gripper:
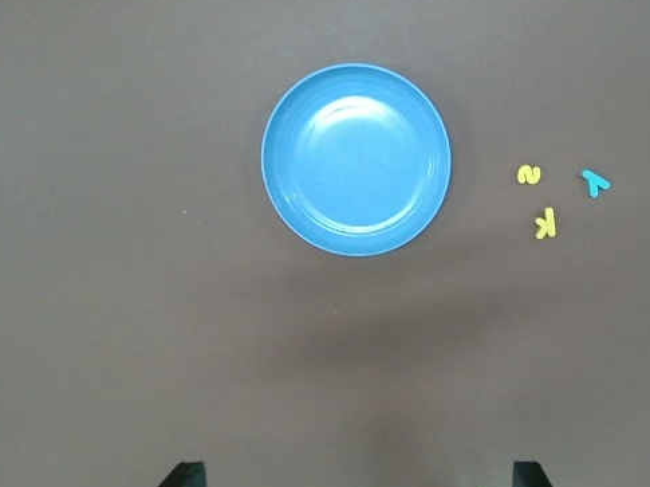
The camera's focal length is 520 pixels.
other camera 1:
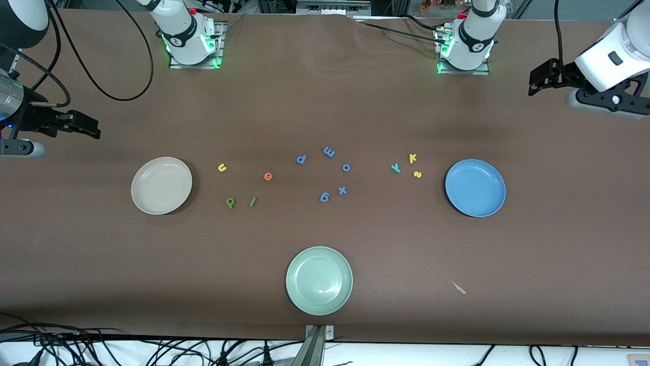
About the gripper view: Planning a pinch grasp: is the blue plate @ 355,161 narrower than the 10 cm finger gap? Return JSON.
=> {"value": false}
